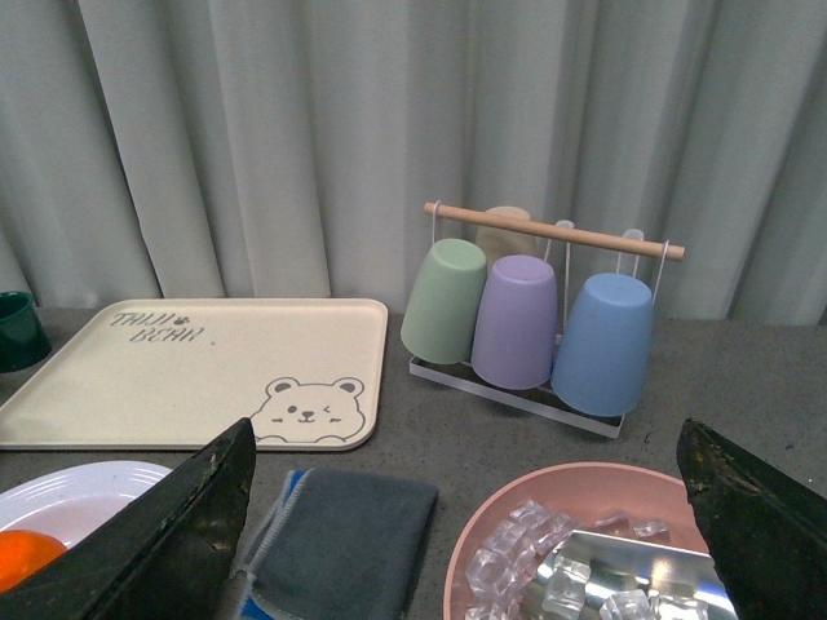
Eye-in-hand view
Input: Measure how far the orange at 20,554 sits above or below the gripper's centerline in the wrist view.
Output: A correction of 22.5 cm down.
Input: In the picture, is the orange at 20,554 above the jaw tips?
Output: No.
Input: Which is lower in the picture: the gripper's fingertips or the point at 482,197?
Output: In the picture, the gripper's fingertips appear lower than the point at 482,197.
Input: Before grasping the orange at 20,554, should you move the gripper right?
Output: No.
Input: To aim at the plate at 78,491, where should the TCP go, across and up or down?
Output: That's 27.8 cm left and 25.7 cm down.
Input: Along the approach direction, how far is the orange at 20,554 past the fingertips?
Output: Close to 12.9 cm.
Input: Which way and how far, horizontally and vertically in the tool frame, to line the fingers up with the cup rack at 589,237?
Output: Move the gripper 15.3 cm right and 10.4 cm down.
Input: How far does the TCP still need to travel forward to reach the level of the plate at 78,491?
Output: That'd be 20.6 cm.
